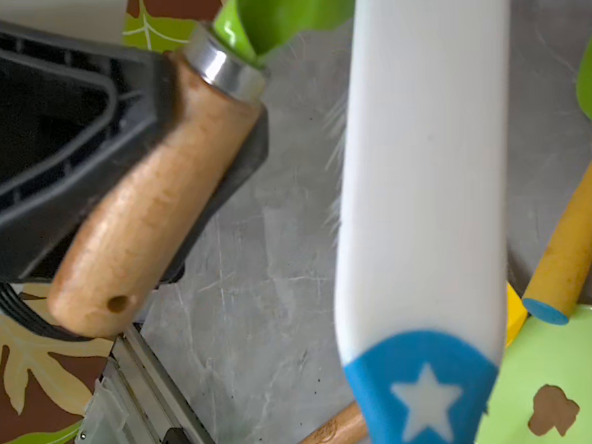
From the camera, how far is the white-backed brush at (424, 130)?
9.1 cm

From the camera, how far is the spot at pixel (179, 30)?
59.9 cm

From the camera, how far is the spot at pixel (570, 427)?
19.7 cm

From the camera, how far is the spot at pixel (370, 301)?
8.3 cm

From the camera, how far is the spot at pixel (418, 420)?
7.3 cm

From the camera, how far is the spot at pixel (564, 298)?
19.2 cm

